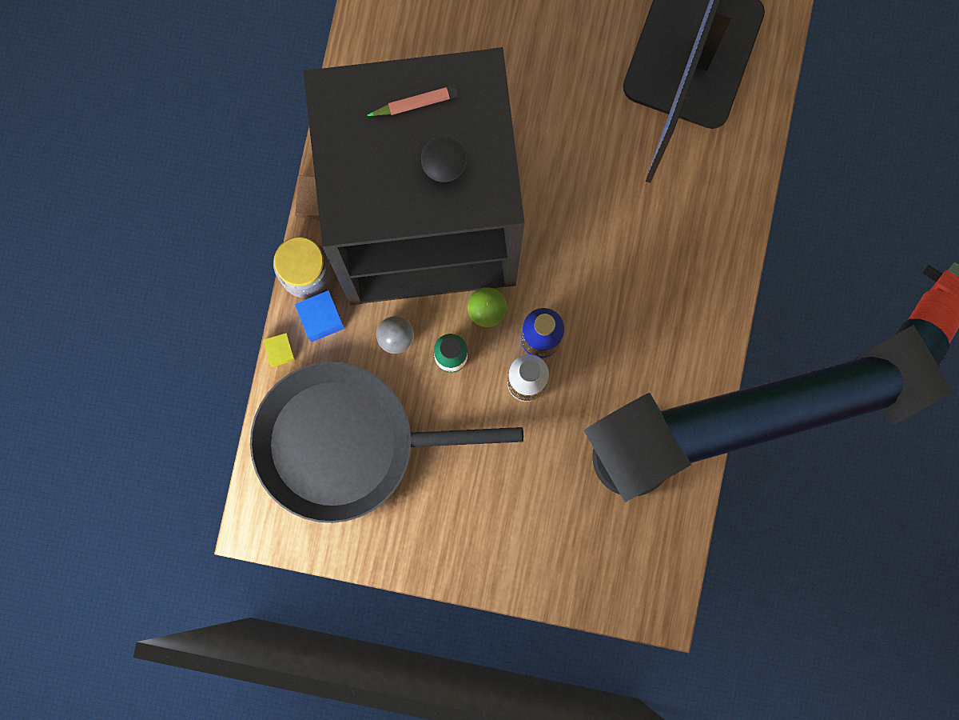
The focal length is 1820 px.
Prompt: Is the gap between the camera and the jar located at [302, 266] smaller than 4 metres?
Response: Yes.

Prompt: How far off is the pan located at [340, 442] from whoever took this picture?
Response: Approximately 2.8 metres.

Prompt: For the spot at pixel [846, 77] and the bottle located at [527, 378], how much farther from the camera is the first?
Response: Approximately 1.0 metres.

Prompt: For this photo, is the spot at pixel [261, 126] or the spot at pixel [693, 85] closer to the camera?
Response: The spot at pixel [693, 85].

